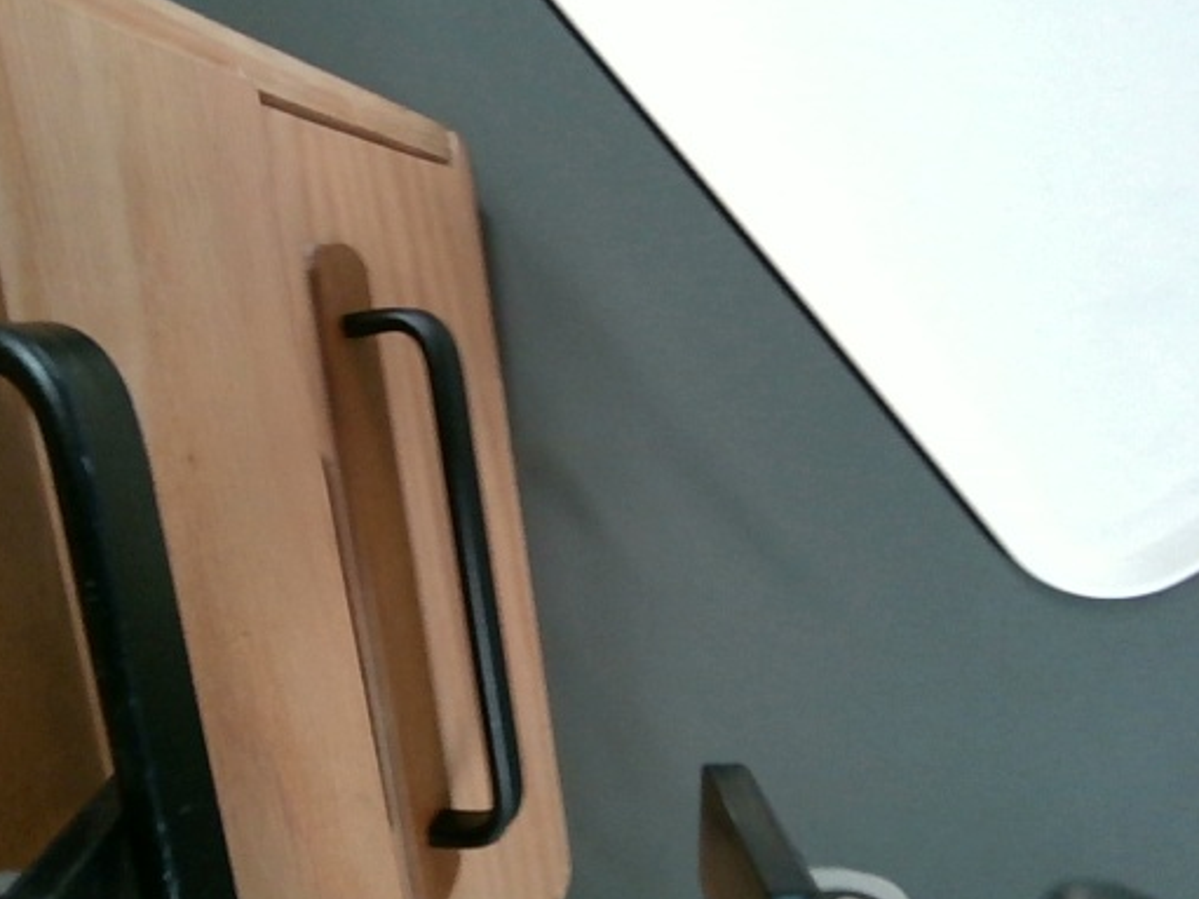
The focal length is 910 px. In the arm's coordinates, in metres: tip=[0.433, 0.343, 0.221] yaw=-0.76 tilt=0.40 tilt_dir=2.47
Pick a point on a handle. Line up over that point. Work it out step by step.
Handle: at (454, 827)
Where the gripper would land: (687, 508)
Error right in the picture: about -0.047 m
Error up in the picture: about -0.079 m
Picture right, in the arm's axes = (cos(yaw), sin(yaw)) = (cos(-0.76), sin(-0.76)) = (0.725, -0.689)
Picture up, in the arm's axes = (-sin(yaw), cos(yaw)) = (0.689, 0.725)
Move = error right * picture right + error up * picture up = -0.047 * (0.725, -0.689) + (-0.079) * (0.689, 0.725) = (-0.089, -0.025) m
Target = tip + move = (0.433, 0.343) + (-0.089, -0.025) = (0.344, 0.318) m
Length of the move = sqrt((-0.089)^2 + (-0.025)^2) = 0.092 m
Lined up before moving (within 0.02 m)? 0.092 >= 0.02, so no
